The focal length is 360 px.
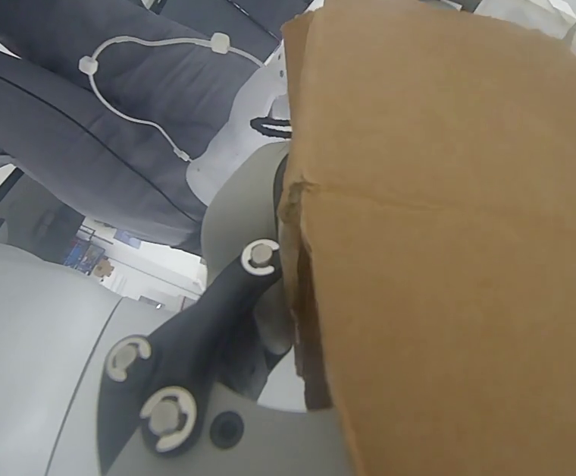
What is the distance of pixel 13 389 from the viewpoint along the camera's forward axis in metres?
0.304

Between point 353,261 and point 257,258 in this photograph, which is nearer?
point 353,261

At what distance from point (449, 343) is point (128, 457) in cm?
5.4

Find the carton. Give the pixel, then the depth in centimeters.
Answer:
(505, 250), 7.0 centimeters

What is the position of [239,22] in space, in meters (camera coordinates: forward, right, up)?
(3.700, -0.542, 2.348)

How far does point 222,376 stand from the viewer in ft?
0.248

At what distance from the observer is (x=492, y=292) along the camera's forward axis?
65mm

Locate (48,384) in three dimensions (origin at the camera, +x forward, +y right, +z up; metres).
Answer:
(0.312, -0.192, -0.117)

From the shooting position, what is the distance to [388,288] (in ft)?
0.210

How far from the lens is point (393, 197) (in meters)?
0.074

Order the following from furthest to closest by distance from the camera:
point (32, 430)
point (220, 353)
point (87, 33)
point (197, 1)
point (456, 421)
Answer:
point (197, 1)
point (87, 33)
point (32, 430)
point (220, 353)
point (456, 421)

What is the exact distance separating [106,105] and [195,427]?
2.406 ft

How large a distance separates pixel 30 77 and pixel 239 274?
742 millimetres

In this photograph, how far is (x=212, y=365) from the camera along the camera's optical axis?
0.074m

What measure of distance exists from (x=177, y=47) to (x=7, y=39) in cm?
32.2

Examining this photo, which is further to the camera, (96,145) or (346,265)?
(96,145)

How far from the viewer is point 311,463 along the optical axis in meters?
0.058

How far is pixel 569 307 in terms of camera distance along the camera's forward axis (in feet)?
0.212
